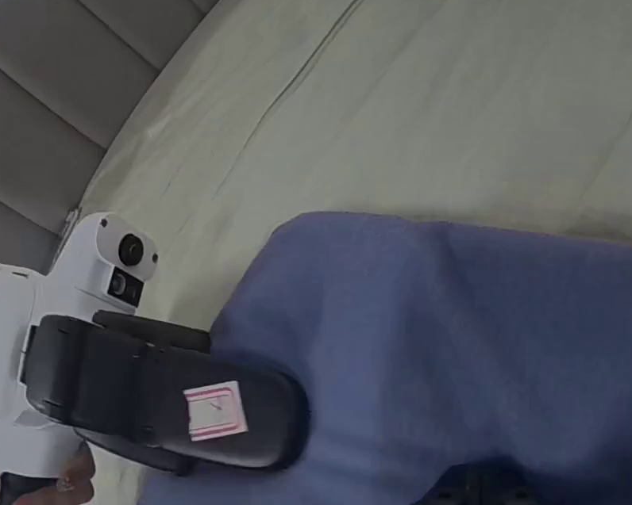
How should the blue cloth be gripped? Pinch an edge gently
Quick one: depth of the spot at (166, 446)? 145 mm
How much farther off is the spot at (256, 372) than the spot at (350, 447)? 21 mm
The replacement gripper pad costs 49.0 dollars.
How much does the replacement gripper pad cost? It costs 49.0 dollars.
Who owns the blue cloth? I can't tell who owns it from the photo.
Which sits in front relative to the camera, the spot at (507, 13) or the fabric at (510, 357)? The fabric at (510, 357)
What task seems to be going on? Handling or folding cloth
